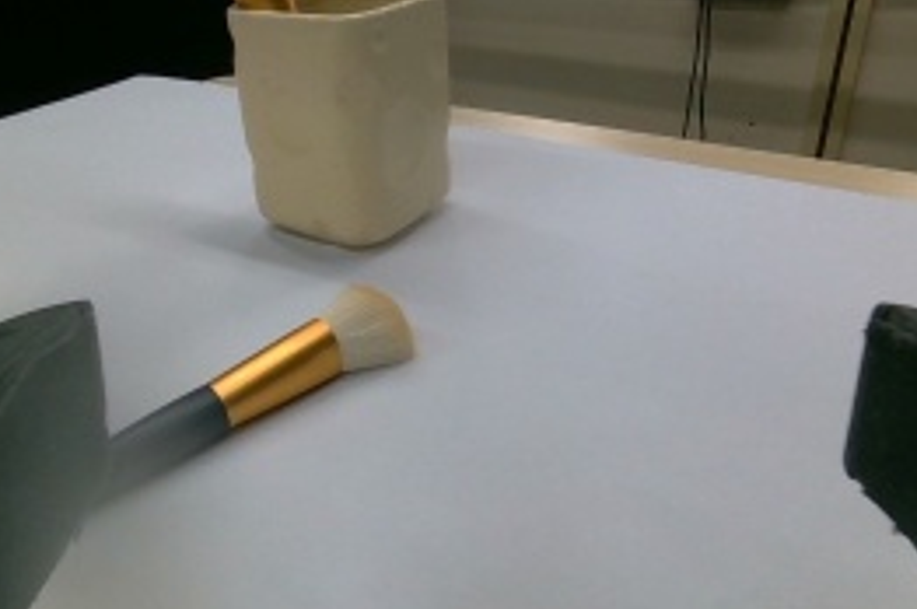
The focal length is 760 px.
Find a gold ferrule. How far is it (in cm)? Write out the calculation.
Location: (299, 362)
Edge pixels: (223, 402), (335, 343)
Apparent span = √((335 - 223)² + (402 - 343)²) = 127 px
Actual span ≈ 4.3 cm
Distance from the camera = focal length · actual span / apparent span = 760 · 4.3 / 127 = 25.7 cm
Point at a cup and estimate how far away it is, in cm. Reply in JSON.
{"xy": [341, 61], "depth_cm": 31.2}
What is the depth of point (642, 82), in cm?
151.6
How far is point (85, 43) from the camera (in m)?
1.091
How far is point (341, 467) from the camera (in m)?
0.238
